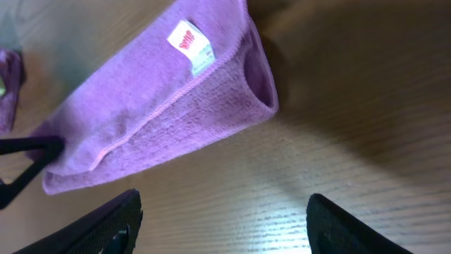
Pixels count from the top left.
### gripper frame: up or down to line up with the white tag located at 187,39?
up

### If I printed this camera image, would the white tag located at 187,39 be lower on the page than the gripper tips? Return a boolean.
False

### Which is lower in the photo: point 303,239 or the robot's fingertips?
Point 303,239

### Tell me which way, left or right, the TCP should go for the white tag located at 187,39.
left

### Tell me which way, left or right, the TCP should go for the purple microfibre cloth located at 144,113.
left

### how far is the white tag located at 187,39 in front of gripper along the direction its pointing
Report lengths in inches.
3.9

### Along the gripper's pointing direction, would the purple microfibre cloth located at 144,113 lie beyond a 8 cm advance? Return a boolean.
True

